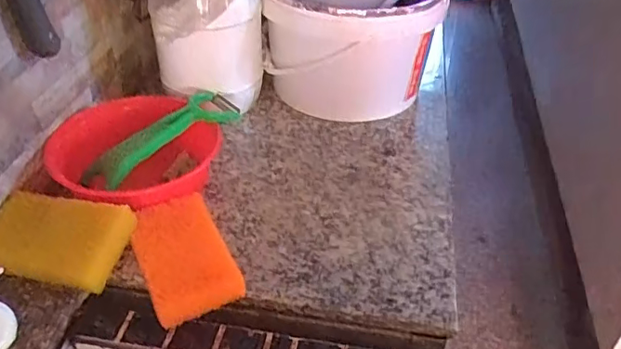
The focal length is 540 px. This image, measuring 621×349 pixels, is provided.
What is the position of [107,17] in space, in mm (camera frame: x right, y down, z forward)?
(-245, -190, 655)

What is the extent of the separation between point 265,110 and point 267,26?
0.11 meters

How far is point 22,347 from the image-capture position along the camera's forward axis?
418 mm

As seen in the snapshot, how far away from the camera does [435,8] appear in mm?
650

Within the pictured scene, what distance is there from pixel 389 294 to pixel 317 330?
0.07 m

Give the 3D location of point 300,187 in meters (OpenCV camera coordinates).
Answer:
(-0.011, 0.015, 0.594)

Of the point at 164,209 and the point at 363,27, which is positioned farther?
the point at 363,27

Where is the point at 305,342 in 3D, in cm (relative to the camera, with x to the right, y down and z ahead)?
(-0.4, 13.9, 44.6)

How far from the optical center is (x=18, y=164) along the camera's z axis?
0.52m

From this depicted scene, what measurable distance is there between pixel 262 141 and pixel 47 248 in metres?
0.28

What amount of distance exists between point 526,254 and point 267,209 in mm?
1354

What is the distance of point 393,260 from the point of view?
51.3 centimetres

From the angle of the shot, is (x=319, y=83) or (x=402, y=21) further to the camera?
(x=319, y=83)

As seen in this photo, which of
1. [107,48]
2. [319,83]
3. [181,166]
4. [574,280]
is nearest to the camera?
[181,166]

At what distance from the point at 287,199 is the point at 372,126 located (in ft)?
0.61

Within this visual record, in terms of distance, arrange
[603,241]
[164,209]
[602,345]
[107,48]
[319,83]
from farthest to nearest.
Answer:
[602,345] → [603,241] → [319,83] → [107,48] → [164,209]

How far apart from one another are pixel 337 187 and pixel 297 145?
0.322ft

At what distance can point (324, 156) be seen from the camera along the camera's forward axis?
2.143 ft

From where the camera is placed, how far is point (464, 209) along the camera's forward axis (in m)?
1.63

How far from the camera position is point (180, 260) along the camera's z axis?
0.47m

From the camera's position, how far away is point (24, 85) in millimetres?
520

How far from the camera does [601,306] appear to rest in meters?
1.24

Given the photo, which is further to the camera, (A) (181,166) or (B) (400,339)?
(A) (181,166)
